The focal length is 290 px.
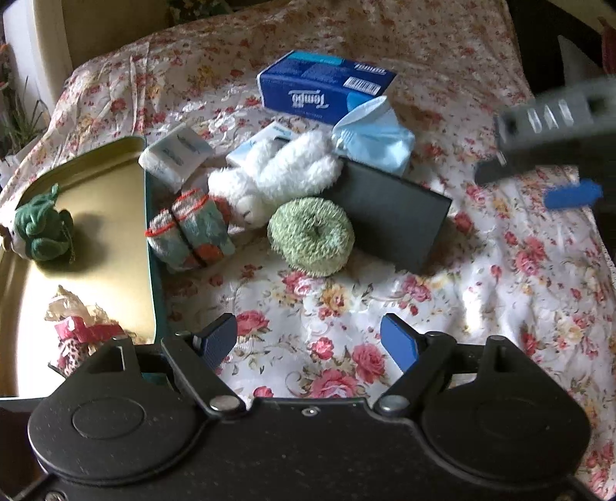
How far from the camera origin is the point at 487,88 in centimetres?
52.4

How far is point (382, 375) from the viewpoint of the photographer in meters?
0.171

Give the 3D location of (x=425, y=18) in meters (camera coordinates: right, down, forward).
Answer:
(0.353, -0.718, 0.619)

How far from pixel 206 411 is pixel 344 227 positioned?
15.9 centimetres

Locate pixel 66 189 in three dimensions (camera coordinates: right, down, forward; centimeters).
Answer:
(-32.6, -8.3, 27.4)

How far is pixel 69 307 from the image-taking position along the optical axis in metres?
0.150

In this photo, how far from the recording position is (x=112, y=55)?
1.134ft

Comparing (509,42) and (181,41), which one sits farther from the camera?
(509,42)

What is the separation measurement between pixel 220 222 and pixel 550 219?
0.345m

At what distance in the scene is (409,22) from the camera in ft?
2.066

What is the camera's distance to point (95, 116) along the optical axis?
0.320 metres

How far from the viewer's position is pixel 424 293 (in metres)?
0.212

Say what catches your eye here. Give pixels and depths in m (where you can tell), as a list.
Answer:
- light blue face mask (373, 135): 0.260 m
- gold tray (115, 269): 0.212 m
- black wallet-like case (389, 212): 0.217 m
- white plush (277, 173): 0.218 m
- round green scrubber (312, 235): 0.194 m
- green plush toy (42, 227)

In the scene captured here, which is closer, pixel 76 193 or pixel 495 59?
pixel 76 193

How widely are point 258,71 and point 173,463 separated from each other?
1.764 feet

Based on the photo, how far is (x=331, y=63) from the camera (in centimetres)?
31.3

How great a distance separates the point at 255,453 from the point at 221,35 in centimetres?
61.9

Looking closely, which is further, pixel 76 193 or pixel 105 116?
pixel 105 116
